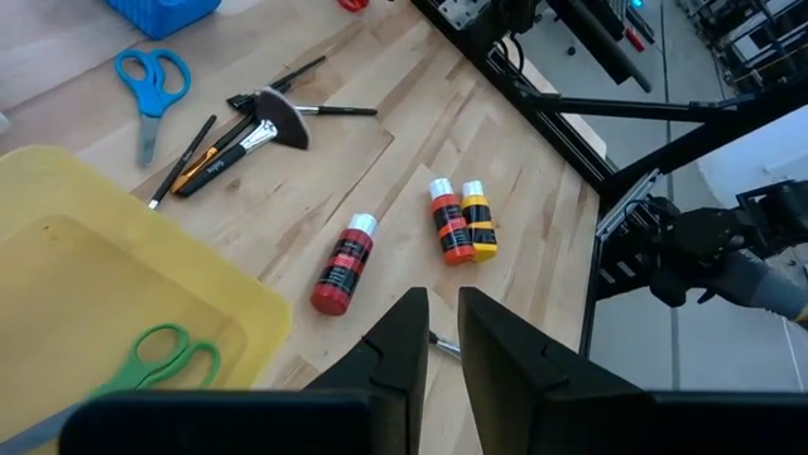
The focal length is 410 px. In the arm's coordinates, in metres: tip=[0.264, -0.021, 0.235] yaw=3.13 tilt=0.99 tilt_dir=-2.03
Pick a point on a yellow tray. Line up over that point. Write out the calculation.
Yellow tray: pixel (107, 273)
Where the gripper would land: (229, 397)
Error right in the picture ~ -0.096 m
Error up in the picture ~ 0.073 m
Picture right, in the arm's axes = (cos(yaw), sin(yaw)) = (cos(3.13), sin(3.13)) = (-1.000, 0.012)
Picture up, in the arm's axes = (-sin(yaw), cos(yaw)) = (-0.012, -1.000)
Move = error right * picture right + error up * picture up = -0.096 * (-1.000, 0.012) + 0.073 * (-0.012, -1.000) = (0.095, -0.074) m
Goal = tip + move = (0.264, -0.021) + (0.095, -0.074) = (0.359, -0.095) m
Distance to move = sqrt(0.095**2 + (-0.074)**2) = 0.120 m
Lined up already (within 0.02 m)? 0.120 >= 0.02, so no
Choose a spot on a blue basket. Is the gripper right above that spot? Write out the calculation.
Blue basket: pixel (164, 19)
Where the gripper would land: (229, 397)
Error right in the picture ~ -0.121 m
Error up in the picture ~ 0.296 m
Picture right, in the arm's axes = (cos(yaw), sin(yaw)) = (cos(3.13), sin(3.13)) = (-1.000, 0.012)
Picture up, in the arm's axes = (-sin(yaw), cos(yaw)) = (-0.012, -1.000)
Move = error right * picture right + error up * picture up = -0.121 * (-1.000, 0.012) + 0.296 * (-0.012, -1.000) = (0.117, -0.297) m
Goal = tip + move = (0.264, -0.021) + (0.117, -0.297) = (0.381, -0.318) m
Distance to move = sqrt(0.117**2 + (-0.297)**2) = 0.319 m
Lined up (within 0.02 m)? 0.319 >= 0.02, so no
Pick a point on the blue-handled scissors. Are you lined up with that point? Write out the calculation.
Blue-handled scissors: pixel (155, 99)
Where the gripper would land: (229, 397)
Error right in the picture ~ -0.109 m
Error up in the picture ~ 0.229 m
Picture right, in the arm's axes = (cos(yaw), sin(yaw)) = (cos(3.13), sin(3.13)) = (-1.000, 0.012)
Picture up, in the arm's axes = (-sin(yaw), cos(yaw)) = (-0.012, -1.000)
Move = error right * picture right + error up * picture up = -0.109 * (-1.000, 0.012) + 0.229 * (-0.012, -1.000) = (0.106, -0.230) m
Goal = tip + move = (0.264, -0.021) + (0.106, -0.230) = (0.370, -0.251) m
Distance to move = sqrt(0.106**2 + (-0.230)**2) = 0.253 m
Lined up (within 0.02 m)? 0.253 >= 0.02, so no
